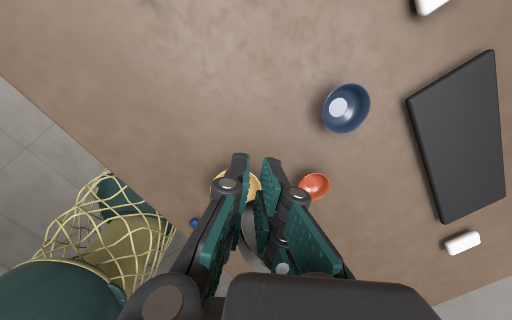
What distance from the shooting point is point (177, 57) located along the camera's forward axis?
35.3cm

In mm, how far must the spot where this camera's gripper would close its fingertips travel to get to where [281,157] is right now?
325

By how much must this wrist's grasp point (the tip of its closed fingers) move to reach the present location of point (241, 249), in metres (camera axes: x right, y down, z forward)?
(-0.007, 0.036, -0.008)

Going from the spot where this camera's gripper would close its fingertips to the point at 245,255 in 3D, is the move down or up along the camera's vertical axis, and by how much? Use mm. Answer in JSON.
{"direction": "down", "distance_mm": 38}

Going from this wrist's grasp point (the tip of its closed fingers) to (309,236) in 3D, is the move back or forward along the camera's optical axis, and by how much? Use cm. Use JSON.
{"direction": "back", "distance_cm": 6.1}

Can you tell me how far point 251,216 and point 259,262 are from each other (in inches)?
2.01

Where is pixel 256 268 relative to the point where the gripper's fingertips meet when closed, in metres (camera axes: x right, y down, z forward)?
(0.003, 0.046, -0.014)

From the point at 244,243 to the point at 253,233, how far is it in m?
0.036

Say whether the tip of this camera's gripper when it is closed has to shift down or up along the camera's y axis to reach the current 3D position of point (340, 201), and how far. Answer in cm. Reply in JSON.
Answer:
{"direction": "down", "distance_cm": 9.2}

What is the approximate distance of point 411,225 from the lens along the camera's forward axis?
57.1 centimetres

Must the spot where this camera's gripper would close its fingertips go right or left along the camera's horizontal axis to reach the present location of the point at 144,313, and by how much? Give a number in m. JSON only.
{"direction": "left", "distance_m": 0.020}

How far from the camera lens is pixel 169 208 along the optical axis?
1.602 ft

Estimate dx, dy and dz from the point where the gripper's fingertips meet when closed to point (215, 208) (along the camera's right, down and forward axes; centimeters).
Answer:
(-1.4, -0.6, -5.9)

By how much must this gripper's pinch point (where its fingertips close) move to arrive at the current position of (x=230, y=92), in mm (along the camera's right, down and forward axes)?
(-51, -169, 250)

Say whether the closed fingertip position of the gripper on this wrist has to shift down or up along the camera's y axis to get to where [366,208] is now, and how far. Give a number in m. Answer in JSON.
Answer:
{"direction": "down", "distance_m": 0.116}

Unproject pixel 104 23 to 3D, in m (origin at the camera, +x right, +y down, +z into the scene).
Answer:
(-0.271, -0.244, 0.325)

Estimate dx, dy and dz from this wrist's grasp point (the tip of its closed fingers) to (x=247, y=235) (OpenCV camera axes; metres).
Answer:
(-0.004, 0.036, 0.015)

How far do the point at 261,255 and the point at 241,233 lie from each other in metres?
0.033

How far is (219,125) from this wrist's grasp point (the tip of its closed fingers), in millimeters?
305

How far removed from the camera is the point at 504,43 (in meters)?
0.380
